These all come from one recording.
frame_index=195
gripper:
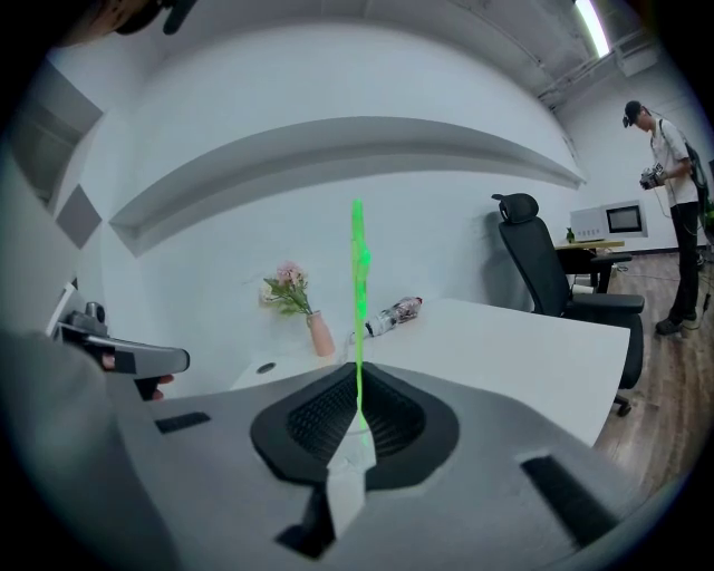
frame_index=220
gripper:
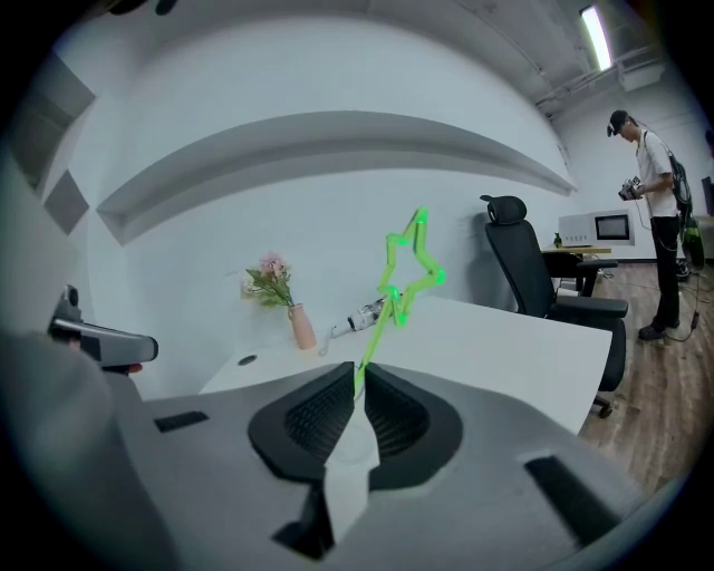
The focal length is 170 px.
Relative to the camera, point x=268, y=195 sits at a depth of 53cm.
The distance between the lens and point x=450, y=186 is 74cm.
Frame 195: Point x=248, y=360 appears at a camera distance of 54cm.
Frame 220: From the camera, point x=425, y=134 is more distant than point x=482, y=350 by 35cm.
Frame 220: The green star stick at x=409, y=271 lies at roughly 68cm from the camera.
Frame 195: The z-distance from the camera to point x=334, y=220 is 60cm.
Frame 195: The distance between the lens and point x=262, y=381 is 39cm.
